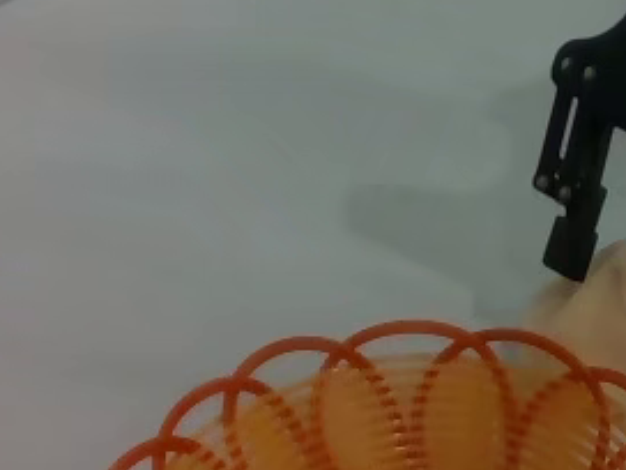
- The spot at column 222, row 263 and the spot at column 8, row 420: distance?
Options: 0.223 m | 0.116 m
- 0.116 m
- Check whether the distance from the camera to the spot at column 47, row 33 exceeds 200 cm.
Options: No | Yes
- No
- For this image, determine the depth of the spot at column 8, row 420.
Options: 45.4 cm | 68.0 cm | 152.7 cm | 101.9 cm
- 45.4 cm
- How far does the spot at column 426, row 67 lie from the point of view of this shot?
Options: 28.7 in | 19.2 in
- 28.7 in
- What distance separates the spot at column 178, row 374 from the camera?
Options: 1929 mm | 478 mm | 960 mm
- 478 mm
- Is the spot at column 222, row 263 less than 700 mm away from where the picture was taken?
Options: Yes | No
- Yes
